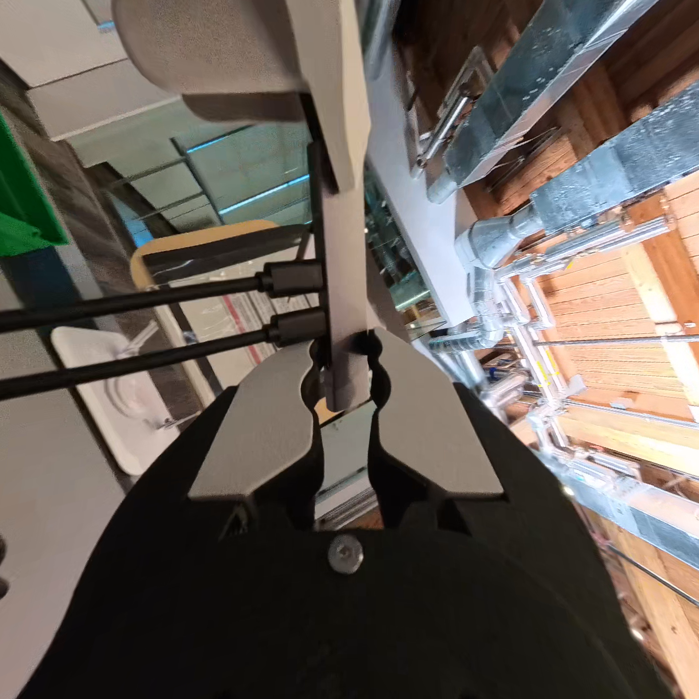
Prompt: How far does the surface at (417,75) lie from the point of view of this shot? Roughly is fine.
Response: 293 cm

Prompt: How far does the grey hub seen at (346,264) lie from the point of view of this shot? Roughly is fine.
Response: 12 cm

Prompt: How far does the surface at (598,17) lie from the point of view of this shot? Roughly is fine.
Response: 124 cm

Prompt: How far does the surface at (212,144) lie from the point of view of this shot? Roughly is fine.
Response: 372 cm

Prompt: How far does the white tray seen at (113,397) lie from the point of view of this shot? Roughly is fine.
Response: 42 cm

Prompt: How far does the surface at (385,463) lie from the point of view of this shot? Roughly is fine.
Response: 7 cm

